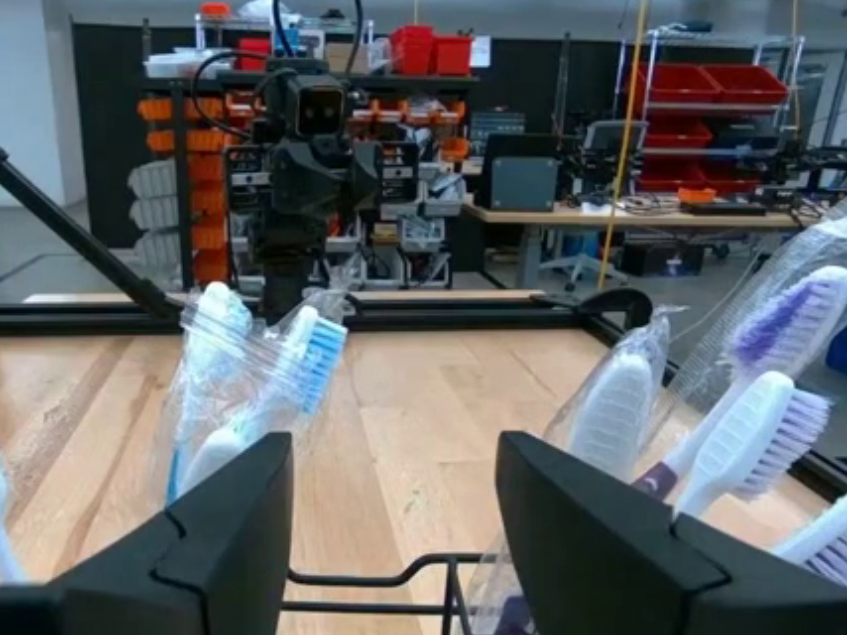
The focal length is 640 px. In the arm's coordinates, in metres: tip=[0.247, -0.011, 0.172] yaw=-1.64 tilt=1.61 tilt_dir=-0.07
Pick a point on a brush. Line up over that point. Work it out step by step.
Brush: pixel (772, 423)
Going straight down, the gripper lands: below the image
Error right in the image ~ 0.089 m
Error up in the image ~ 0.031 m
Image right, in the arm's axes = (cos(yaw), sin(yaw)) = (cos(-1.64), sin(-1.64)) = (-0.069, -0.998)
Image up, in the arm's axes = (-sin(yaw), cos(yaw)) = (0.998, -0.069)
Move = error right * image right + error up * image up = 0.089 * (-0.069, -0.998) + 0.031 * (0.998, -0.069) = (0.025, -0.091) m
Target = tip + move = (0.247, -0.011) + (0.025, -0.091) = (0.272, -0.102) m
Distance to move = sqrt(0.025**2 + (-0.091)**2) = 0.094 m
Already lined up (within 0.02 m)? 0.094 >= 0.02, so no
